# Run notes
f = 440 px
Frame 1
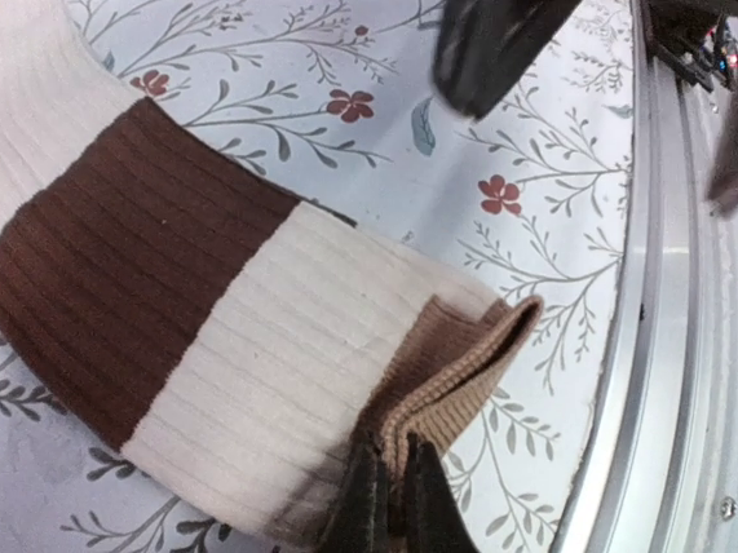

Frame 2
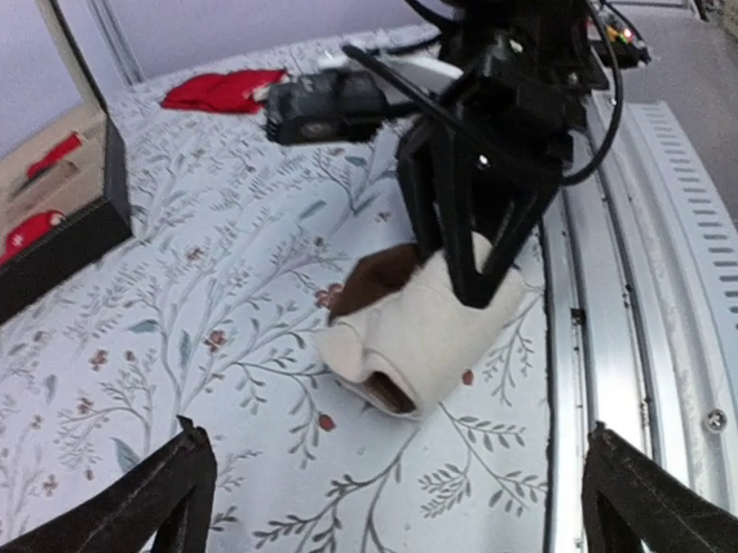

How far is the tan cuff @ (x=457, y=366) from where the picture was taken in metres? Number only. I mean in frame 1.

0.093

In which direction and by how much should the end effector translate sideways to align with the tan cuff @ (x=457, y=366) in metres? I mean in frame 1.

right: 0.013

